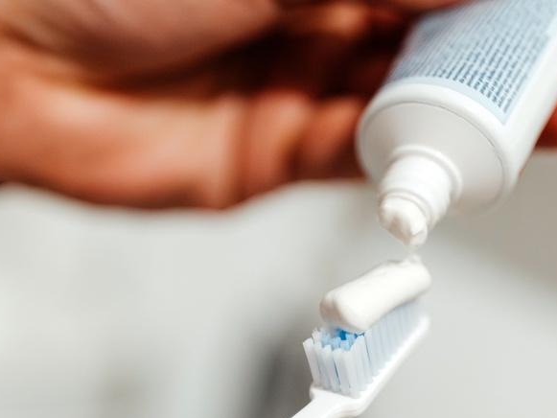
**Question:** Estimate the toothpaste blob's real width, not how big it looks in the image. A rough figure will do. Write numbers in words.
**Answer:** Ten millimetres.

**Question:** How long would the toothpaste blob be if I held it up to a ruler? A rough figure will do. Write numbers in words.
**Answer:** Twenty-four millimetres.

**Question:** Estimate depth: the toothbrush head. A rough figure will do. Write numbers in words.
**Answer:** Three hundred eight millimetres.

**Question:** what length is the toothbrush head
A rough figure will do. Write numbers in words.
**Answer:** Twenty-seven millimetres.

